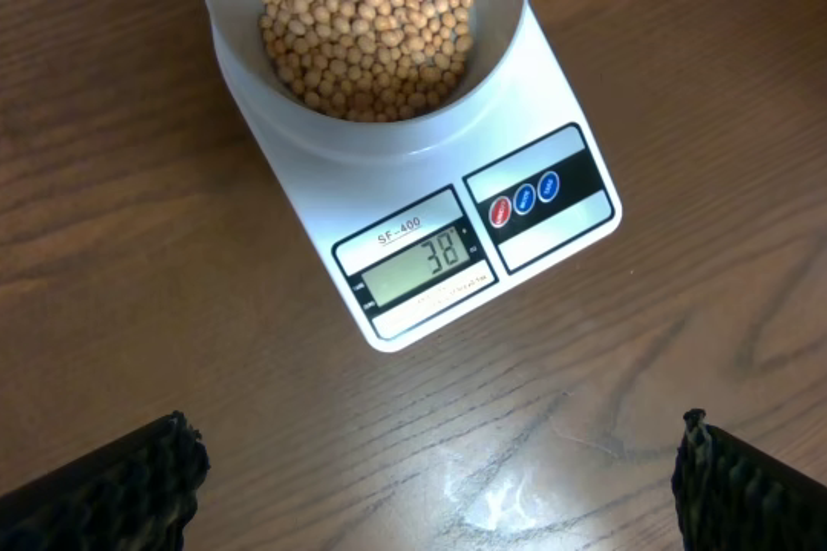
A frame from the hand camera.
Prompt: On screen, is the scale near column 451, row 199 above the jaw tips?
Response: yes

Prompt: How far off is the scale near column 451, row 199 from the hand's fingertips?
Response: approximately 6.6in

